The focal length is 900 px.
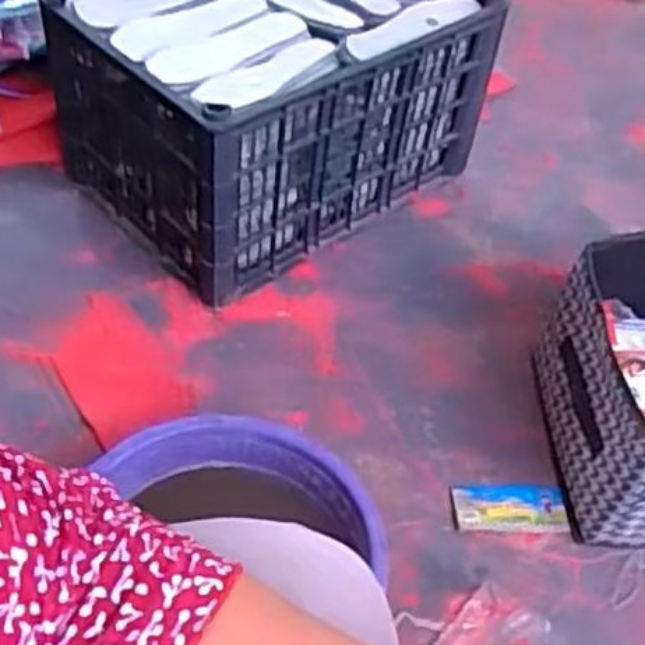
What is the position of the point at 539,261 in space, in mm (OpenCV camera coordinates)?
(287, -80, 1198)

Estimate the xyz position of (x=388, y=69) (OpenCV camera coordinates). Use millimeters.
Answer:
(79, -301, 1086)

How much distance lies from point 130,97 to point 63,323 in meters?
0.28

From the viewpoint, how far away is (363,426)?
103.2 cm

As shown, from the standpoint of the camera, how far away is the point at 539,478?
0.99m

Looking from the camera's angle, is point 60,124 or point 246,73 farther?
point 60,124

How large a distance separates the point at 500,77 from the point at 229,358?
2.552 ft

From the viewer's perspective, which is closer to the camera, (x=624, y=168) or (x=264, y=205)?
(x=264, y=205)

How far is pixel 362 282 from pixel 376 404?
22.9 cm

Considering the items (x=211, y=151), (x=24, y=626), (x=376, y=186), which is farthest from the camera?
(x=376, y=186)

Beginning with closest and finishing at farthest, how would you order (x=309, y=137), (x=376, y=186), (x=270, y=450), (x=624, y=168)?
1. (x=270, y=450)
2. (x=309, y=137)
3. (x=376, y=186)
4. (x=624, y=168)

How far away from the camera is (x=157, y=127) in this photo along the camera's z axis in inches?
41.35

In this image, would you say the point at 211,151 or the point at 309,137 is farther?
the point at 309,137

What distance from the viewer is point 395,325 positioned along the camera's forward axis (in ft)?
3.89

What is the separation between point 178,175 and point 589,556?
0.67 m

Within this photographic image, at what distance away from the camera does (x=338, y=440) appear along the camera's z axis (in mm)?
1009

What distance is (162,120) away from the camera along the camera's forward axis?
40.57 inches

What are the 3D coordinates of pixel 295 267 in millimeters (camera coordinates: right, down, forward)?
(-37, -74, 1220)

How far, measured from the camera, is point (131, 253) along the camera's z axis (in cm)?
121.7

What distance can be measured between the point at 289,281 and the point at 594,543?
50.4cm

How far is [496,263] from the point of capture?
1.23 meters

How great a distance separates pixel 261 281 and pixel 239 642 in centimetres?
91.6

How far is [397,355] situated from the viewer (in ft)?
3.77
